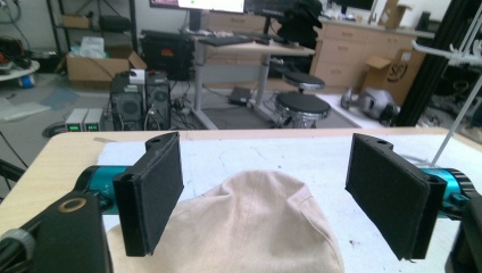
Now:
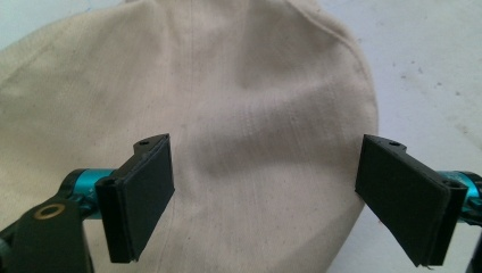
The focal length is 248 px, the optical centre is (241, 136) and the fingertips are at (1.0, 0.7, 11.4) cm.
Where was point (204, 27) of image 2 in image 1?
[256, 211]
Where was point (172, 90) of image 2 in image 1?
[227, 245]
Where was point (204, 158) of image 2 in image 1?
out of view
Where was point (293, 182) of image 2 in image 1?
out of view
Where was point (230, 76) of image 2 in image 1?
[265, 245]
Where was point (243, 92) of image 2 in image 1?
[272, 257]
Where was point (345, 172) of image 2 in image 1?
out of view
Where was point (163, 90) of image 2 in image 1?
[222, 243]
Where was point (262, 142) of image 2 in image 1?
out of view
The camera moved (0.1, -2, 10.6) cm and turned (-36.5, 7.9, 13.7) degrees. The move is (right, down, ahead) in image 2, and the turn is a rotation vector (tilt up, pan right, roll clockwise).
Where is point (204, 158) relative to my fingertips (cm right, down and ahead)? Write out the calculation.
In image 1: out of view, so can't triangulate
Depth by eye ~ 12.2 cm
Right of the camera = (x - centre x) * depth / focal length = (204 - 241) * 12.2 / 248 = -1.8 cm
Down from the camera = (y - centre y) * depth / focal length = (158 - 136) * 12.2 / 248 = 1.1 cm
From the fingertips = (right, down, depth) - fingertips = (-1.8, 1.1, 12.2) - (1.0, 0.7, 11.4) = (-2.8, 0.4, 0.8) cm
Between the fingers? maybe
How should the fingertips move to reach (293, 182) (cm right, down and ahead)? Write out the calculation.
In image 1: out of view, so can't triangulate
Depth by eye ~ 10.9 cm
Right of the camera = (x - centre x) * depth / focal length = (293 - 241) * 10.9 / 248 = 2.3 cm
Down from the camera = (y - centre y) * depth / focal length = (182 - 136) * 10.9 / 248 = 2.0 cm
From the fingertips = (right, down, depth) - fingertips = (2.3, 2.0, 10.9) - (1.0, 0.7, 11.4) = (1.3, 1.3, -0.5) cm
Between the fingers? maybe
